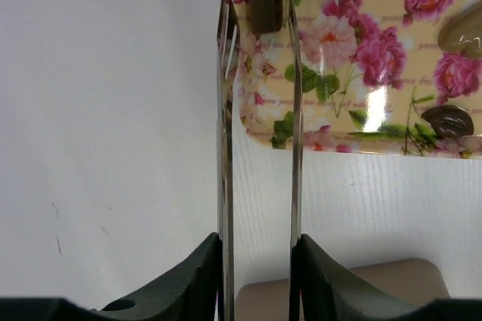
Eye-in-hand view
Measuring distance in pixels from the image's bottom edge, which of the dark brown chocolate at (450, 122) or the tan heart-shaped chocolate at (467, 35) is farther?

the tan heart-shaped chocolate

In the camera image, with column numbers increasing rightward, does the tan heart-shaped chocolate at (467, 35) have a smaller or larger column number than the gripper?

larger

